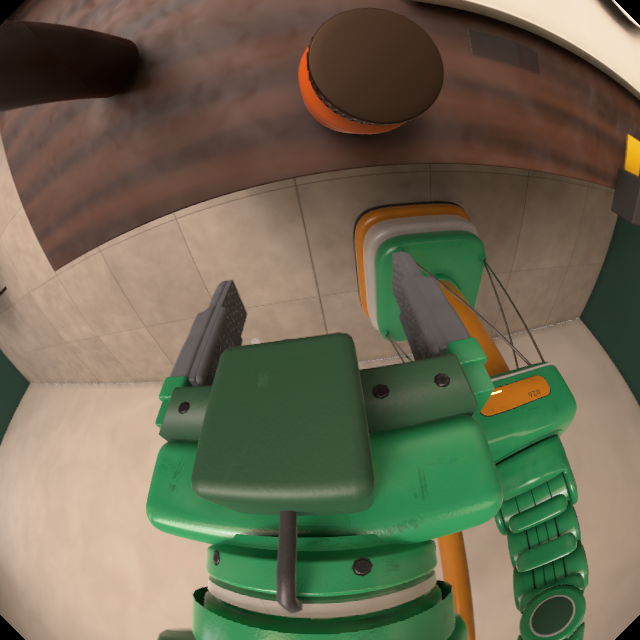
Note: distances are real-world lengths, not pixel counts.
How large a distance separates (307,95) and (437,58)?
0.064 meters

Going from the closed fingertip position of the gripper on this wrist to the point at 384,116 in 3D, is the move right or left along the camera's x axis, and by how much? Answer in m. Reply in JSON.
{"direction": "right", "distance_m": 0.029}

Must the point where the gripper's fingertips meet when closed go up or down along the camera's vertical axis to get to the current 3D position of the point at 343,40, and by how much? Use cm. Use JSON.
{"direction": "up", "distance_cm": 8.4}

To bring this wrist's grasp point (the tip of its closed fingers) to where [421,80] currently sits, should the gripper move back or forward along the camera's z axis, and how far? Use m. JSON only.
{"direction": "back", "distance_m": 0.089}

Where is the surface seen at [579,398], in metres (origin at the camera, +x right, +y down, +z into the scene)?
(1.489, 0.450, 0.926)

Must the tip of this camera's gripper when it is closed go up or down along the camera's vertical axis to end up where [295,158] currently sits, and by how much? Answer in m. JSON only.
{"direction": "up", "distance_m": 0.096}

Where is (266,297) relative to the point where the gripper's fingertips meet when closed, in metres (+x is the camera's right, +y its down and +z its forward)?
(-0.238, -0.080, 1.009)

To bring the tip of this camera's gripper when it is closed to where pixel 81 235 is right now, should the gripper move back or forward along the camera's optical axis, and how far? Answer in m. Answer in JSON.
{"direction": "forward", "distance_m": 0.026}

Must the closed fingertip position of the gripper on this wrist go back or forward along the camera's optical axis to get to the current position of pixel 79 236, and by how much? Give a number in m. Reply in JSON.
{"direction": "forward", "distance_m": 0.027}

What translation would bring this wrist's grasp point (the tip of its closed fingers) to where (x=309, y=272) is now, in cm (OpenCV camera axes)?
(-4.1, -17.8, 93.1)

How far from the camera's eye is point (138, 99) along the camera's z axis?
116 mm

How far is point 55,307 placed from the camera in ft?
3.687

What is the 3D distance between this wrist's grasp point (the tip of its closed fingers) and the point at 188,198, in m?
0.131

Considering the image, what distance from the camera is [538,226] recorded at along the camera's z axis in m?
0.906

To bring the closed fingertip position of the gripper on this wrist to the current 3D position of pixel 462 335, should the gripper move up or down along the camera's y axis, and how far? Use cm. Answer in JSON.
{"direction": "down", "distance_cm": 2.7}

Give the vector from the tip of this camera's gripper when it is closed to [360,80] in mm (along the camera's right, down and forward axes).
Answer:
(19, -71, -86)

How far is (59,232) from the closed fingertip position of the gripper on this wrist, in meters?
0.294

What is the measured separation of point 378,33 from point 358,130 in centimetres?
5.5

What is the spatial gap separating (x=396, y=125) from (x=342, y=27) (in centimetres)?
6.0

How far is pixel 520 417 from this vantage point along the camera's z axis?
30.6 cm
